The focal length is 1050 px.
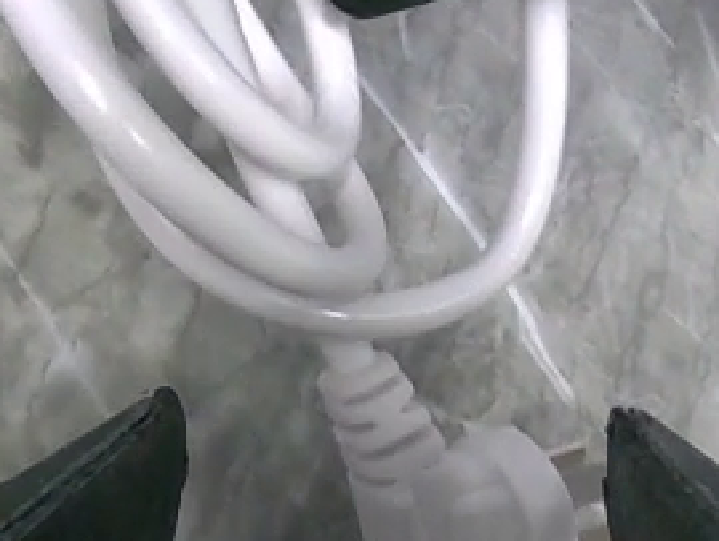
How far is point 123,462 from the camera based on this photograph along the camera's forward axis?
0.123 meters

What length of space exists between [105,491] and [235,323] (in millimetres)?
69

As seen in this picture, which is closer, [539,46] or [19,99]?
[539,46]

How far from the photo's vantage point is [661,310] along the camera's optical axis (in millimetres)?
219

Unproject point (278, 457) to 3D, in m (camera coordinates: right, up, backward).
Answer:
(-0.014, -0.032, -0.179)

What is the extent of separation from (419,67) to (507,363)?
0.208ft

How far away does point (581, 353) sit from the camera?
20.9 cm

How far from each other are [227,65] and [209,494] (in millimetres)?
75

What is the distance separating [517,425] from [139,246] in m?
0.077

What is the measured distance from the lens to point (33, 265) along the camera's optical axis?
17.5cm

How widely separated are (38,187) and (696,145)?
0.475ft

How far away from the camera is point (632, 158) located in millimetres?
229

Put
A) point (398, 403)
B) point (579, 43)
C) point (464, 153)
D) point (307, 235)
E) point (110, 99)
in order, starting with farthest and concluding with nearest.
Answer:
point (579, 43) → point (464, 153) → point (398, 403) → point (307, 235) → point (110, 99)

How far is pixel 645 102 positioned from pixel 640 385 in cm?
6.7

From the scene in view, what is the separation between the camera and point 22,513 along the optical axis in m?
0.100

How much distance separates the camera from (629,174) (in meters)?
0.227

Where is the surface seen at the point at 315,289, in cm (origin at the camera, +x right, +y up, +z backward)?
(-0.6, -0.3, -14.6)

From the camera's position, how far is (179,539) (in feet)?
0.555

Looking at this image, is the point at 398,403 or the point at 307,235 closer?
the point at 307,235

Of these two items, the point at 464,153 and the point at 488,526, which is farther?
the point at 464,153

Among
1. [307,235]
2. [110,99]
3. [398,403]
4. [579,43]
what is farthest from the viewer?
[579,43]

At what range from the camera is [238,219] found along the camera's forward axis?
13.5 centimetres

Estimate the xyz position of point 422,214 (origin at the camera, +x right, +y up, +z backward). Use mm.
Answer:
(12, 11, -205)
